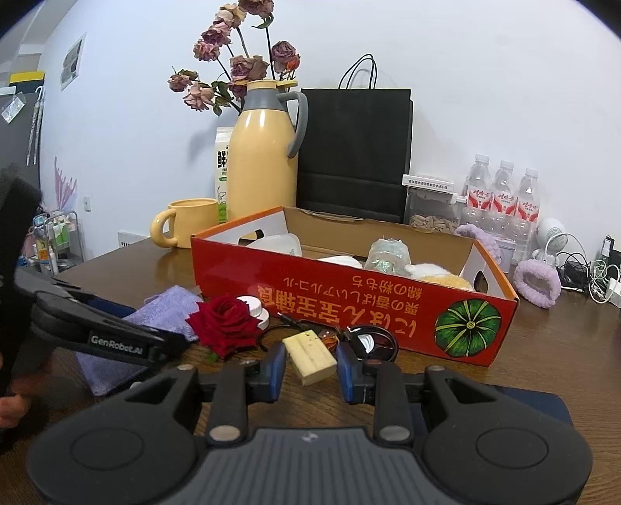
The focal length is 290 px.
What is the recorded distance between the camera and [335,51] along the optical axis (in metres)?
0.569

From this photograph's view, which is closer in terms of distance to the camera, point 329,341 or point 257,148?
point 329,341

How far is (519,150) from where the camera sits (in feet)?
1.602

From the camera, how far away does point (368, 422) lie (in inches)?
6.95

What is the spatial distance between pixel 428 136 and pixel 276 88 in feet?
1.178

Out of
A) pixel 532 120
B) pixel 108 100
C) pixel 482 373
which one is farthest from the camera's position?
pixel 108 100

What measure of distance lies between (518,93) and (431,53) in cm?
23.1

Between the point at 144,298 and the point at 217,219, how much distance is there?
23.9cm

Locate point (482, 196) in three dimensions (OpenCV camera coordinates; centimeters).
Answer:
(37.0, -18.0, 52.7)

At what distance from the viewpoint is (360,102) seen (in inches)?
20.30

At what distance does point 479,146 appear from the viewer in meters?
0.530

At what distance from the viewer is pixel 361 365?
0.104m

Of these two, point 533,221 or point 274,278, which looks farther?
point 533,221

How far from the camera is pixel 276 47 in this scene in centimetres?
45.4

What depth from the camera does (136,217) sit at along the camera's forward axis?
107.7 cm

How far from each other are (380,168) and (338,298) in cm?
39.4

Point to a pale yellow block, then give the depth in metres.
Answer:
[310, 351], 0.149 metres

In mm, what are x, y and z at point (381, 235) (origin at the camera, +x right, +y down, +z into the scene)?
(112, -71, 447)
